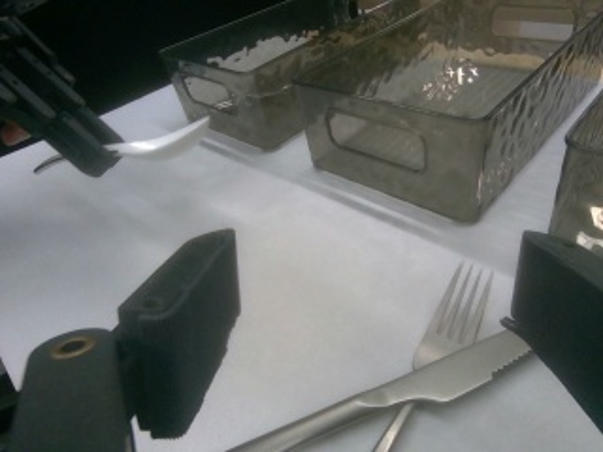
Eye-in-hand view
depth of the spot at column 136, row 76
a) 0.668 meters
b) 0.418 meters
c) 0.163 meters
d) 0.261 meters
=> a) 0.668 meters
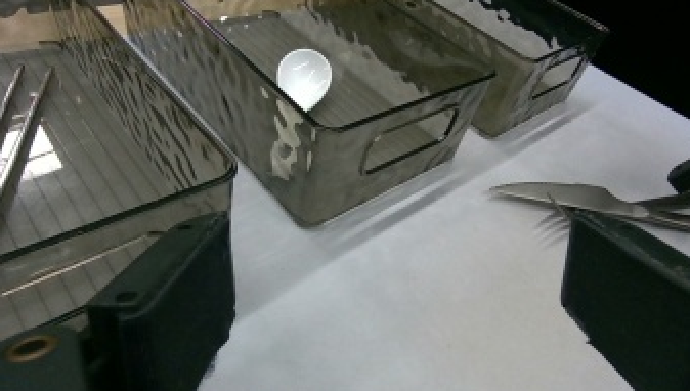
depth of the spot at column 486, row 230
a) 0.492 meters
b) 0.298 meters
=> b) 0.298 meters
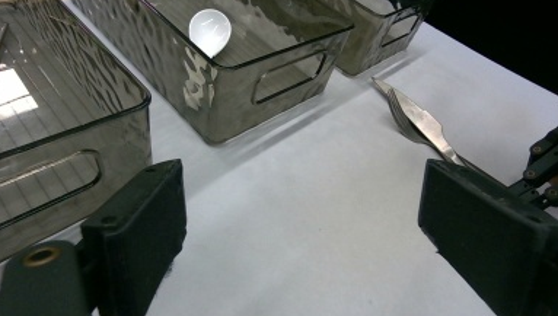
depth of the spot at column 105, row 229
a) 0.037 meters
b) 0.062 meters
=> b) 0.062 meters
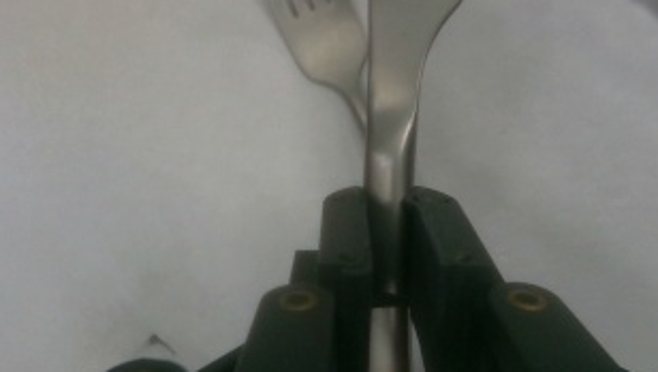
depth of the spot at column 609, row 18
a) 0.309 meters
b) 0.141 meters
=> b) 0.141 meters
